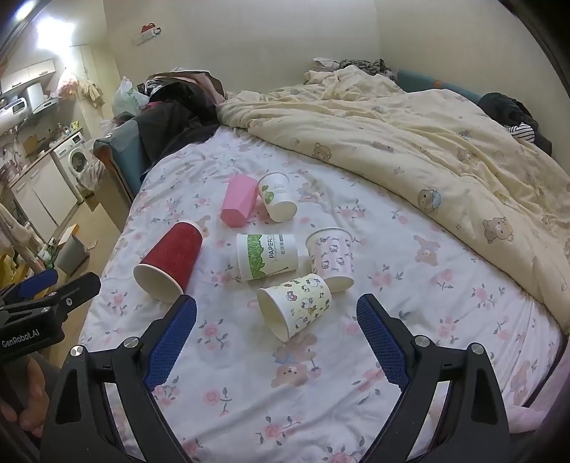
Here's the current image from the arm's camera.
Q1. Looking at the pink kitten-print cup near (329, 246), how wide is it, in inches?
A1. 2.2

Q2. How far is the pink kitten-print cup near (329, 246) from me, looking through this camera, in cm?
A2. 28.0

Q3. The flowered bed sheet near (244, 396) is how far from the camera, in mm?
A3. 204

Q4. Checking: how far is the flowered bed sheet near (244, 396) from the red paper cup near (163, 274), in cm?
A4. 18.5

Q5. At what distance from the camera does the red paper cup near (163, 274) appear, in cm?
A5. 26.1

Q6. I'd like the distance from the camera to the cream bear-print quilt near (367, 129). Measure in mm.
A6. 509

